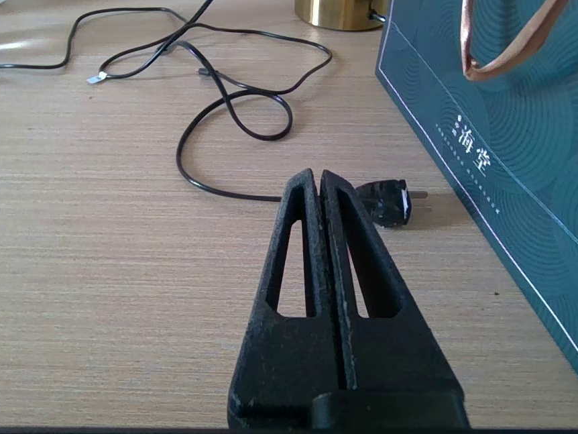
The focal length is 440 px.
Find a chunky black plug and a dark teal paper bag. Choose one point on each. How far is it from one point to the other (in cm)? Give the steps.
Chunky black plug: pixel (387, 202), depth ≈ 28.1 cm
Dark teal paper bag: pixel (560, 158), depth ≈ 20.7 cm
Difference in the image plane ≈ 6.9 cm
Depth difference = 28.1 - 20.7 = 7.4 cm
Distance = √(difference in the image plane² + depth difference²) = √(6.9² + 7.4²) = 10.1 cm
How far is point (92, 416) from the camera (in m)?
0.212
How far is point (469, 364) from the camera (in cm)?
22.8
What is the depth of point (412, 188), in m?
0.314
